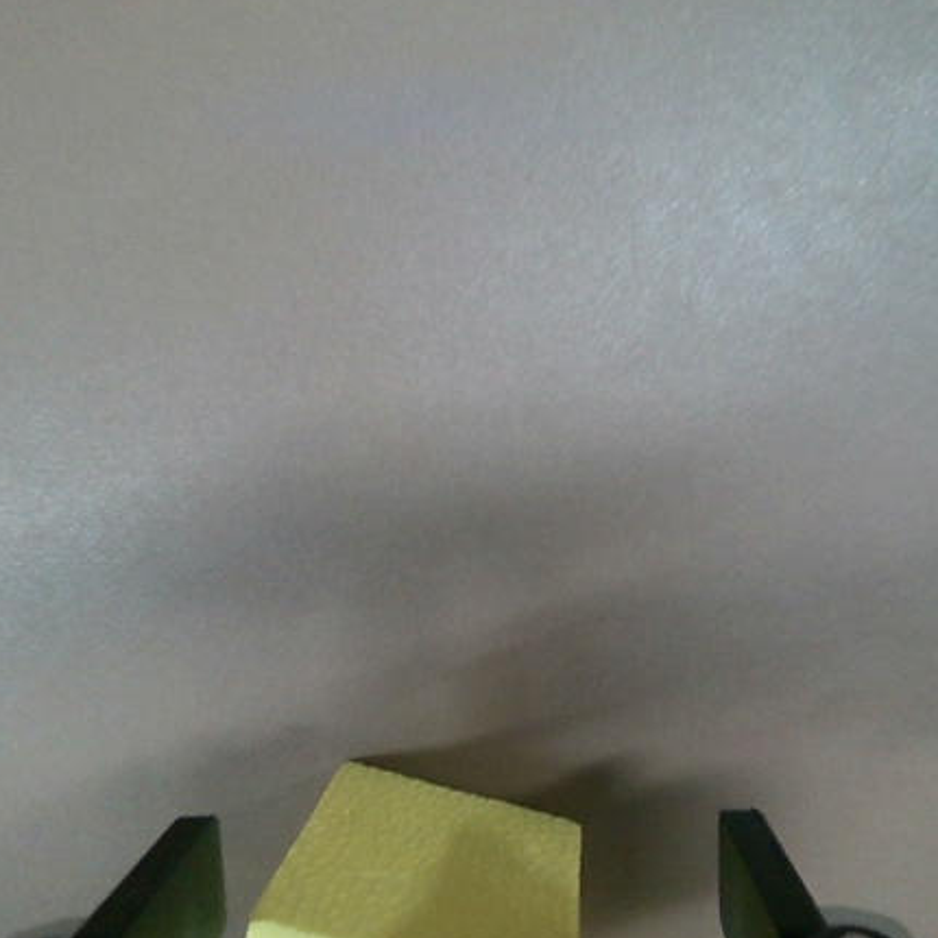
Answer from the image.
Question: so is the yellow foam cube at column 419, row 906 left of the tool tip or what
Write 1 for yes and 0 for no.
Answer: 1

